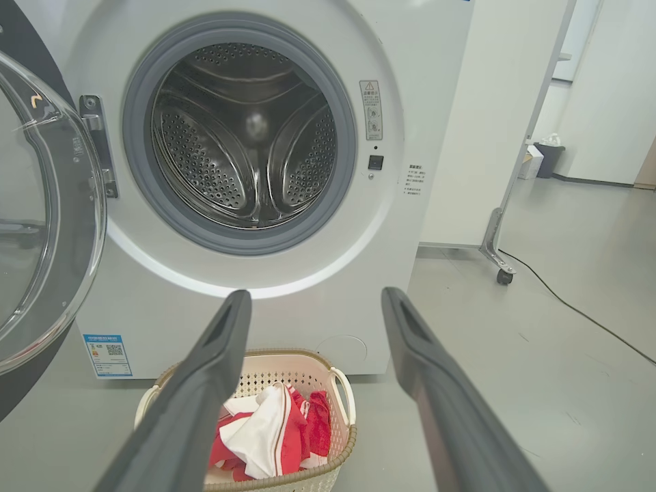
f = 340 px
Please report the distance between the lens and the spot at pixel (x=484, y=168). The estimated depth of the spot at pixel (x=484, y=168) from the camera is 1.107 m.
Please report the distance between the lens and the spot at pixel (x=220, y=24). The estimated depth of the spot at pixel (x=220, y=24) from the camera is 0.378 m.
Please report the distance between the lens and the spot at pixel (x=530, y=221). The estimated depth of the spot at pixel (x=530, y=221) from the camera is 1.777 m.
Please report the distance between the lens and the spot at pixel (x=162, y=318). The estimated depth of the spot at pixel (x=162, y=318) from the camera is 0.525 m.
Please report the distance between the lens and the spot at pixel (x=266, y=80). The estimated depth of the spot at pixel (x=266, y=80) from the camera is 0.655 m.
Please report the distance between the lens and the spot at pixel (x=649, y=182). The estimated depth of the spot at pixel (x=649, y=182) from the camera is 2.835 m.
